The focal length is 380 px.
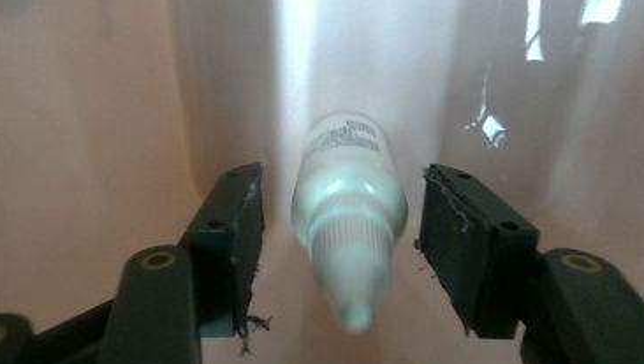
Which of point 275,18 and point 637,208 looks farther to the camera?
point 637,208

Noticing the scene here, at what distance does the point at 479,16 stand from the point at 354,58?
4.1 centimetres

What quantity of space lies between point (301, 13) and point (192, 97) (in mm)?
49

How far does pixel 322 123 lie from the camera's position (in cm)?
13.4

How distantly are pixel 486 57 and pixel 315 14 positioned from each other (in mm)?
58

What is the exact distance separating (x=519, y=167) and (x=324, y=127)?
0.08m

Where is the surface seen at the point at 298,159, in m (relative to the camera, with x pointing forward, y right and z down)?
(0.147, -0.009, -0.009)

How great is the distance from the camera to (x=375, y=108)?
0.448 ft

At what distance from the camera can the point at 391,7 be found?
121 mm

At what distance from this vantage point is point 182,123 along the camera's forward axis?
0.463 ft

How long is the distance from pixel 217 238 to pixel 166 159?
0.266 ft

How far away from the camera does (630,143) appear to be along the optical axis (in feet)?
0.44

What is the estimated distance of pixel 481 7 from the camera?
0.394 feet

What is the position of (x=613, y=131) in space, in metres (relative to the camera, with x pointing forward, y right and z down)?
(0.135, 0.100, -0.018)

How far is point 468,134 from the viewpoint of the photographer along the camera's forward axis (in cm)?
14.0

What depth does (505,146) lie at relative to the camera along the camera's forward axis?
141mm

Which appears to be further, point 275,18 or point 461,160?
point 461,160

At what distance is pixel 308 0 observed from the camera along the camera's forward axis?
121 millimetres

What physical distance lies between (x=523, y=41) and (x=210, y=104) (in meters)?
0.11

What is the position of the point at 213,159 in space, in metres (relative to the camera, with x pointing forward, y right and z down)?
(0.148, -0.042, -0.009)

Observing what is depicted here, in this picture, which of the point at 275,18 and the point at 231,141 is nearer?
the point at 275,18
